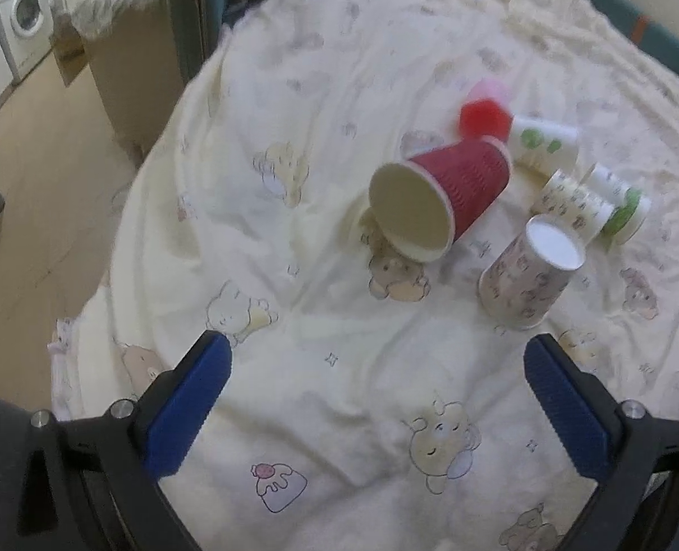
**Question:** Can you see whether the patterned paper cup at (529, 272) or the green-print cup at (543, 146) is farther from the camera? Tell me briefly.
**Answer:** The green-print cup sits farther back.

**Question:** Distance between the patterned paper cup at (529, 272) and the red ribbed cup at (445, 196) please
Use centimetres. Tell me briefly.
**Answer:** It's about 8.2 cm.

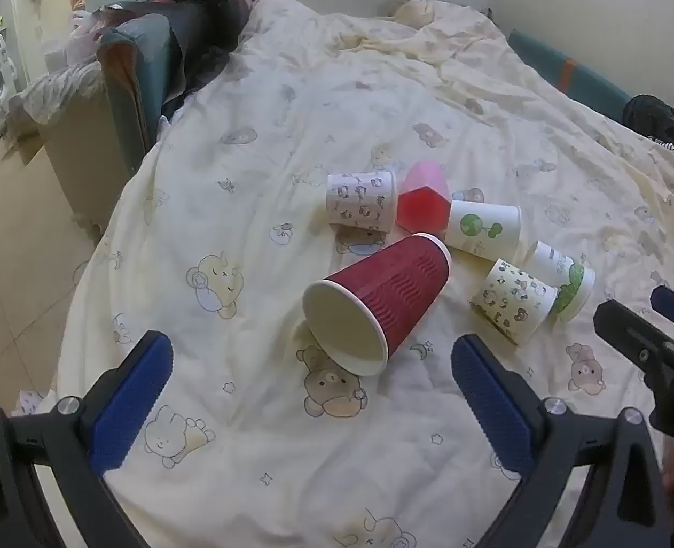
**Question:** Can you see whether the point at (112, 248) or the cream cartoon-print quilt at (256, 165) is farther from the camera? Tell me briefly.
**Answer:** The cream cartoon-print quilt at (256, 165) sits farther back.

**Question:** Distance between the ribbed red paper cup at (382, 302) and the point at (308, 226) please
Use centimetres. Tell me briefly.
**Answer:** It's about 16.4 cm.

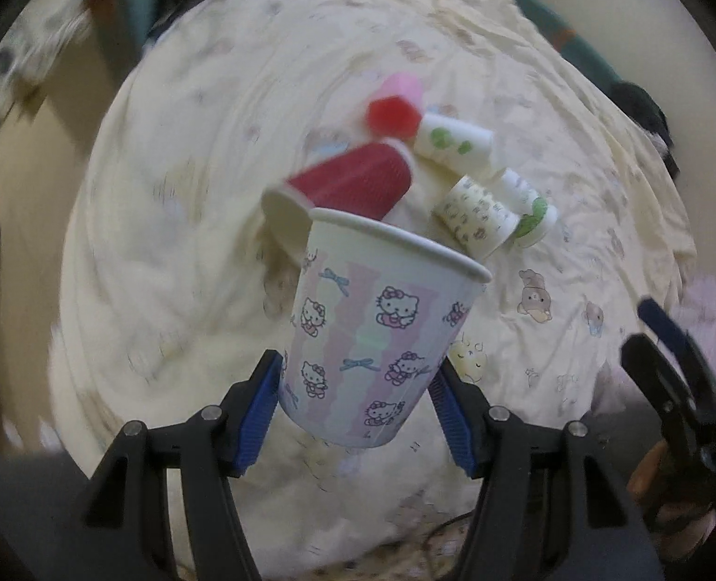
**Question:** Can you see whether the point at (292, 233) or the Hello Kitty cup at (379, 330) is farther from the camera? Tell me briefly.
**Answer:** The point at (292, 233) sits farther back.

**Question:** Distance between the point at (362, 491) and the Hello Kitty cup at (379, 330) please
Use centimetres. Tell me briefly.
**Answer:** It's about 20.0 cm.

